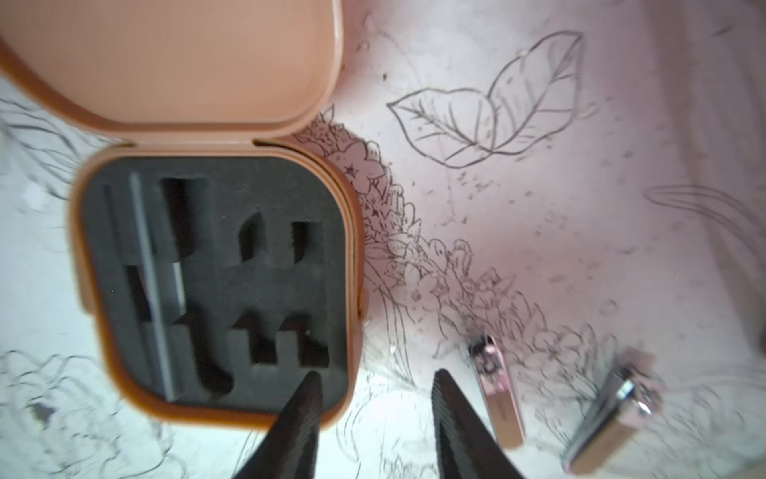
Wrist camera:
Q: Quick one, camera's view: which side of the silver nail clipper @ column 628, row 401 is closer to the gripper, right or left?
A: left
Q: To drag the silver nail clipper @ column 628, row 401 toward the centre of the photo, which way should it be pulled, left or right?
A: left
